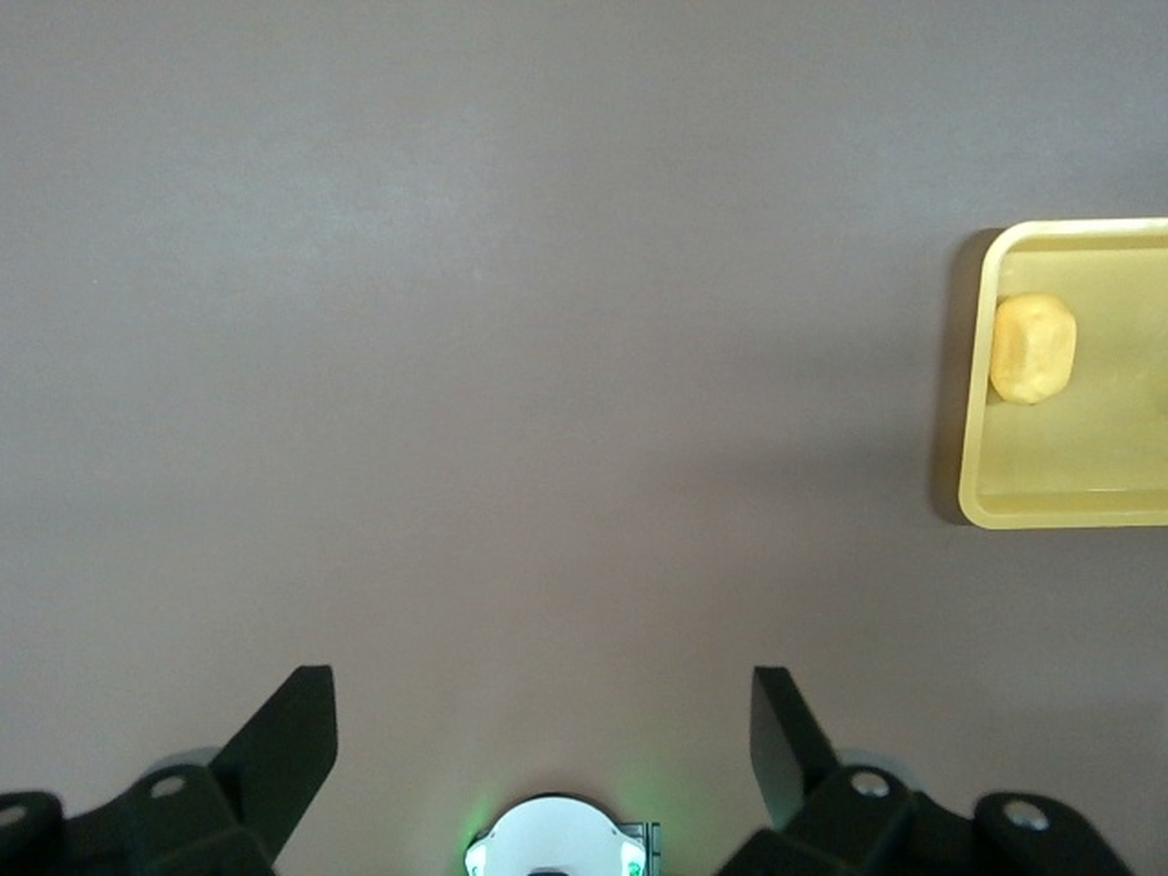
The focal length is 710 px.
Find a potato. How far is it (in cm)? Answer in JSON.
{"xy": [1033, 349], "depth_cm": 58.1}
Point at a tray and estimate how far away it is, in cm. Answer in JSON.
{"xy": [968, 457], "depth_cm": 61.3}
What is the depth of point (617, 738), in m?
0.706
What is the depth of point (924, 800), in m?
0.107
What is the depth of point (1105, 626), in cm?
66.3
